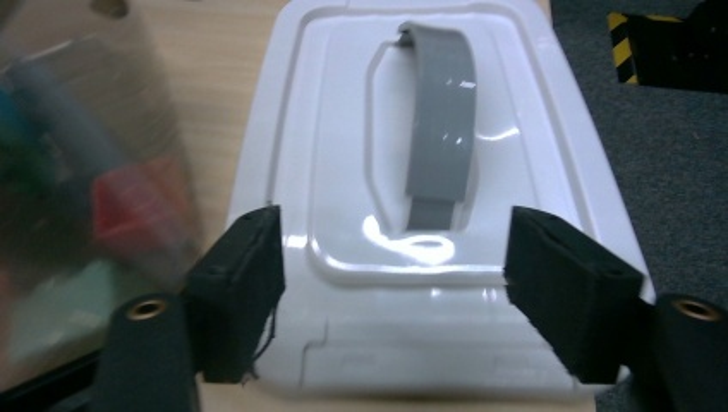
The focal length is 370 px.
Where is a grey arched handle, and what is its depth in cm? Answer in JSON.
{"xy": [443, 131], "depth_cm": 14.5}
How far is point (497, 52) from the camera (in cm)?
22.0
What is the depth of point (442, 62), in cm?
15.1
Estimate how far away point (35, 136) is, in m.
0.150
